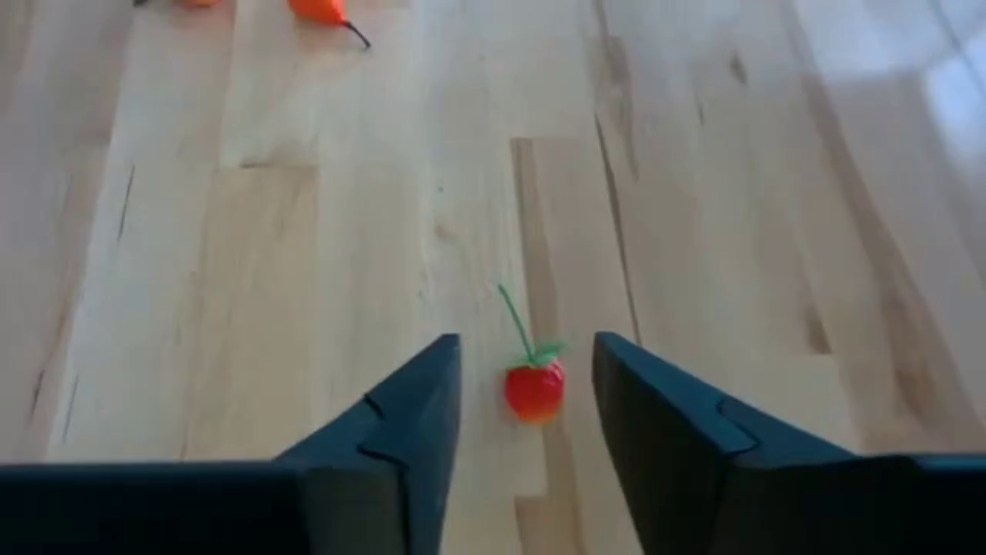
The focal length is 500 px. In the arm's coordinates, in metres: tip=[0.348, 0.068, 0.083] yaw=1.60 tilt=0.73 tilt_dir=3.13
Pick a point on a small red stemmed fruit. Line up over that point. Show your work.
Small red stemmed fruit: at (533, 390)
Going straight down, the gripper lands at: (508, 406)
Error right in the picture ≈ 0.009 m
Error up in the picture ≈ 0.006 m
Picture right, in the arm's axes = (cos(yaw), sin(yaw)) = (cos(1.60), sin(1.60)) = (-0.029, 1.000)
Picture up, in the arm's axes = (-sin(yaw), cos(yaw)) = (-1.000, -0.029)
Move = error right · picture right + error up · picture up = 0.009 · (-0.029, 1.000) + 0.006 · (-1.000, -0.029) = (-0.006, 0.009) m
Goal = tip + move = (0.348, 0.068) + (-0.006, 0.009) = (0.342, 0.077) m
Length of the move = √((-0.006)² + 0.009²) = 0.011 m
Lined up to begin with (within 0.02 m)? 0.011 < 0.02, so yes
